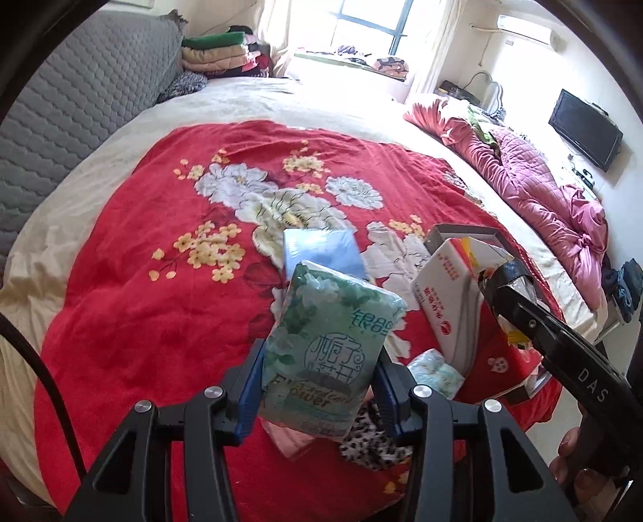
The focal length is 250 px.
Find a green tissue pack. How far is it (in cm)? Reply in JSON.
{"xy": [328, 354], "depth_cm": 9.7}
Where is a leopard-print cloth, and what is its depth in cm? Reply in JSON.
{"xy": [372, 440], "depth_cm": 16.1}
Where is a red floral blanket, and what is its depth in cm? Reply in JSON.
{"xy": [132, 304], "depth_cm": 20.2}
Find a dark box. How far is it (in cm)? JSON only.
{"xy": [321, 251], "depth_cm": 23.7}
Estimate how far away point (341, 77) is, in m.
2.074
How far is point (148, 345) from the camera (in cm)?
18.7
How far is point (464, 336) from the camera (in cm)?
22.5
